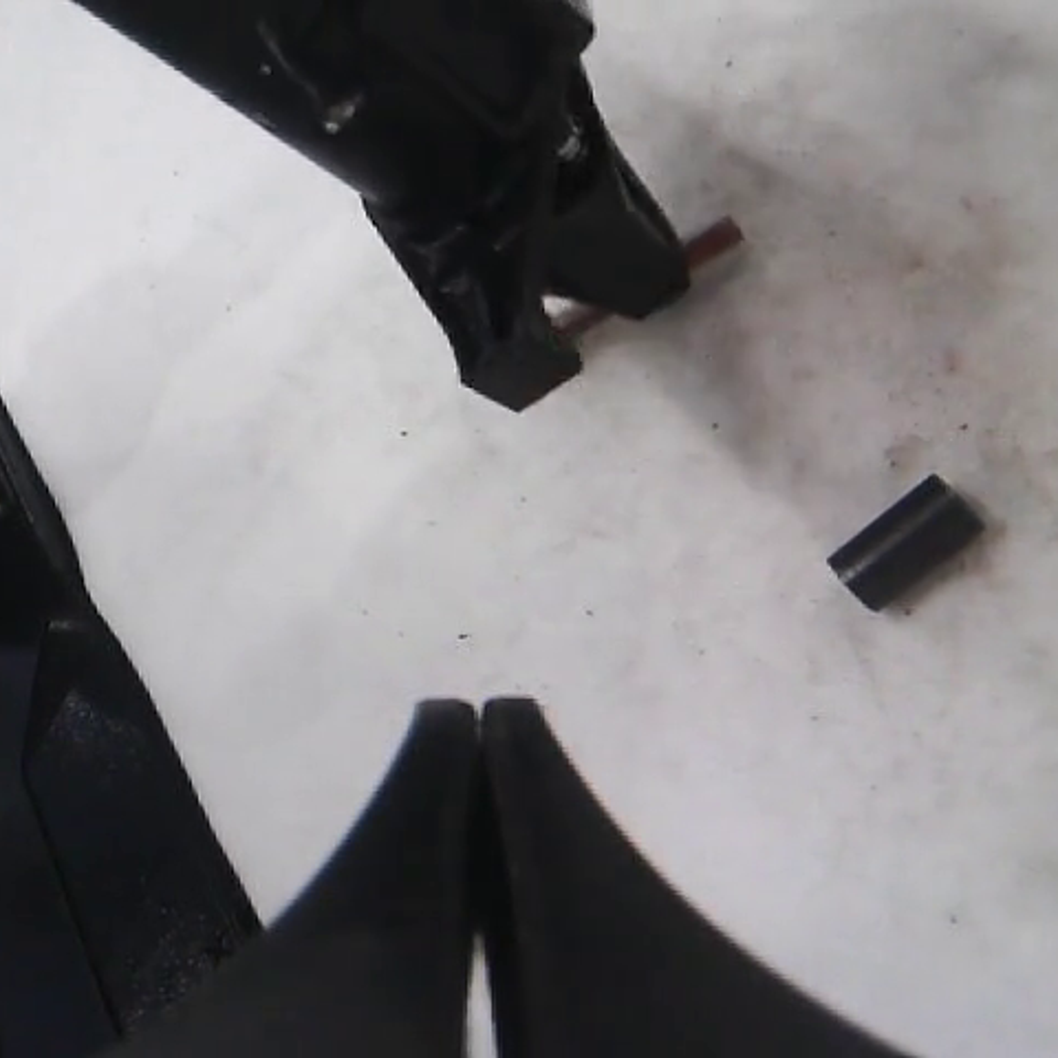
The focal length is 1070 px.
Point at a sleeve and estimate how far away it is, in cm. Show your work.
Location: (904, 541)
Endpoints: (849, 592), (965, 497)
Size in pixels = √((965 - 849)² + (592 - 497)²) = 150 px
Physical size ≈ 3.5 cm
Distance = focal length · physical size / size in pixels = 1070 · 3.5 / 150 = 25.0 cm
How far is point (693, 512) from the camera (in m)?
0.312
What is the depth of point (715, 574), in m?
0.304
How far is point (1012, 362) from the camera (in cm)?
27.1
